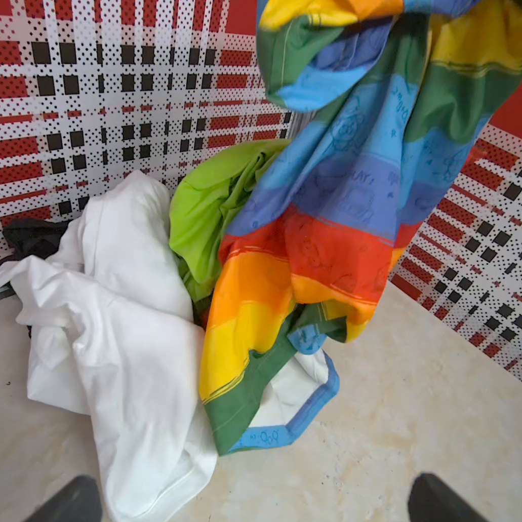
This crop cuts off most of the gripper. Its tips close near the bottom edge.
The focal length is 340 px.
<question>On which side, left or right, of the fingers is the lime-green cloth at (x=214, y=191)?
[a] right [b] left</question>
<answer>[b]</answer>
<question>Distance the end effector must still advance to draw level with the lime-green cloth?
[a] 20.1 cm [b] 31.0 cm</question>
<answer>[b]</answer>
